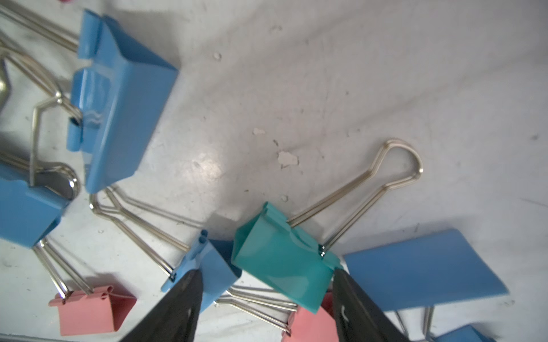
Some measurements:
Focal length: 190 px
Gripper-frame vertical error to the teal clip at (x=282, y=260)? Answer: up by 1.5 centimetres
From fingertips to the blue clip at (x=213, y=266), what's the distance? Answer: 2.8 centimetres
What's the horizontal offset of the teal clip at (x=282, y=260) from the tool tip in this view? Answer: right by 0.6 centimetres
